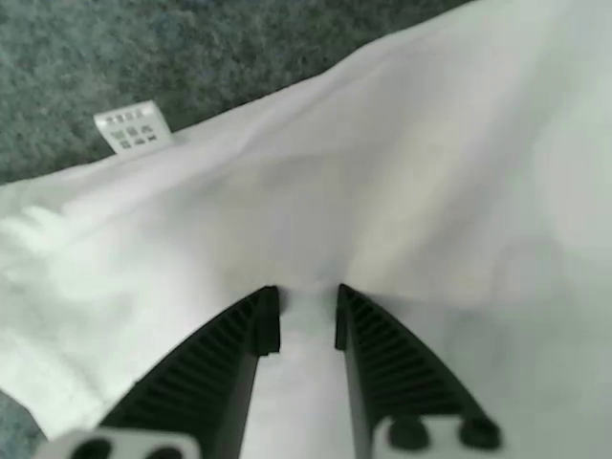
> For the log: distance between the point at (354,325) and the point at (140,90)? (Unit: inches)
Roughly 4.0 inches in a straight line.
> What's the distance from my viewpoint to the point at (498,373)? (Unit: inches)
That's 5.7 inches.
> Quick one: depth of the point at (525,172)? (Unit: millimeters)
About 141 millimeters.
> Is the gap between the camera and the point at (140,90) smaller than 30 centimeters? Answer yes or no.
yes
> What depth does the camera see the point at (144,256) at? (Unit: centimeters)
The point at (144,256) sits about 14.6 centimeters away.
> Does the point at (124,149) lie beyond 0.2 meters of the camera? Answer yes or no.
no
